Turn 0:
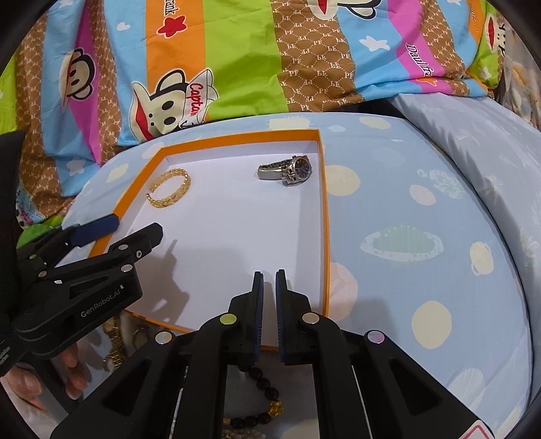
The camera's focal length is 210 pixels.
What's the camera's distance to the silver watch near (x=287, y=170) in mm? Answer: I'd estimate 191 mm.
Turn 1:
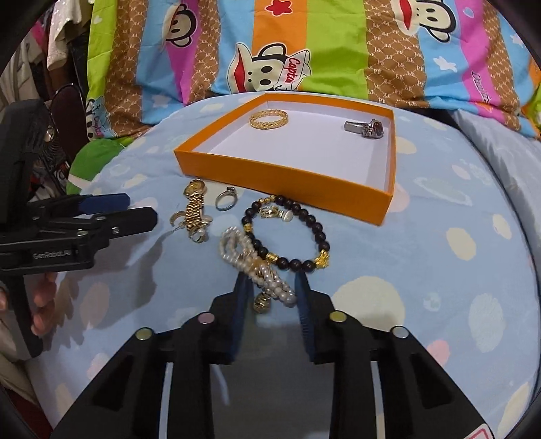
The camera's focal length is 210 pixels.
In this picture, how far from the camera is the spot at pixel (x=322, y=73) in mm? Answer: The depth is 379 mm.
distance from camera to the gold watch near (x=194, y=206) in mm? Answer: I'd say 177 mm.
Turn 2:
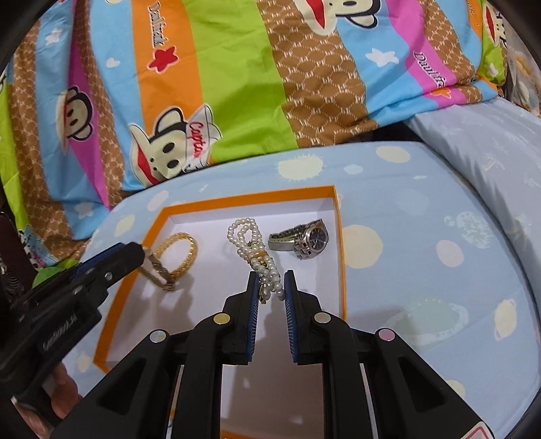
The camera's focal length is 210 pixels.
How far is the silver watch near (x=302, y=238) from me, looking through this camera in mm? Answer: The depth is 172 mm.
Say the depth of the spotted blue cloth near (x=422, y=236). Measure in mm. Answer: Close to 156 mm.
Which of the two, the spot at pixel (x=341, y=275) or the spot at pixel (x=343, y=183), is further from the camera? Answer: The spot at pixel (x=343, y=183) is the more distant one.
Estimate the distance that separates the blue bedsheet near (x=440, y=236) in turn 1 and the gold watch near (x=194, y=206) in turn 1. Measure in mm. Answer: Looks like 211 mm.
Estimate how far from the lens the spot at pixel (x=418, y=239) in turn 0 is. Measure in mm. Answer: Depth: 141 mm.
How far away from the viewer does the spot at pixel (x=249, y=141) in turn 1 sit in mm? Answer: The spot at pixel (x=249, y=141) in turn 1 sits about 248 mm away.
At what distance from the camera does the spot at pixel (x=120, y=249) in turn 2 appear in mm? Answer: Around 115 mm.
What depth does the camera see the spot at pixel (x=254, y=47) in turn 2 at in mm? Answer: Maybe 276 mm.
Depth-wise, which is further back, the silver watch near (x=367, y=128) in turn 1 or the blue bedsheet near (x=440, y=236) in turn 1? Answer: The silver watch is the more distant one.
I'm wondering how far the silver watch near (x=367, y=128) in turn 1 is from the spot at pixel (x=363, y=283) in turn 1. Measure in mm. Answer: Looks like 201 mm.
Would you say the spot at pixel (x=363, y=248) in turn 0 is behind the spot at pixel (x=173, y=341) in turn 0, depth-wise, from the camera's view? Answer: Yes
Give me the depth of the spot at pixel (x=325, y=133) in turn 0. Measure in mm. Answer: 259 mm or so.
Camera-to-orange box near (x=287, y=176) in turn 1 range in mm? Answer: Looks like 150 mm.
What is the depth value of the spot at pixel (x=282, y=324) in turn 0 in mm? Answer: 76 mm or so.
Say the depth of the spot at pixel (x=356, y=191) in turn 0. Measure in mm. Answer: Somewhere near 183 mm.
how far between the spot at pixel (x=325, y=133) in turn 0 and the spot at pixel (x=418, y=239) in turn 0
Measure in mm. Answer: Best guess: 188 mm.
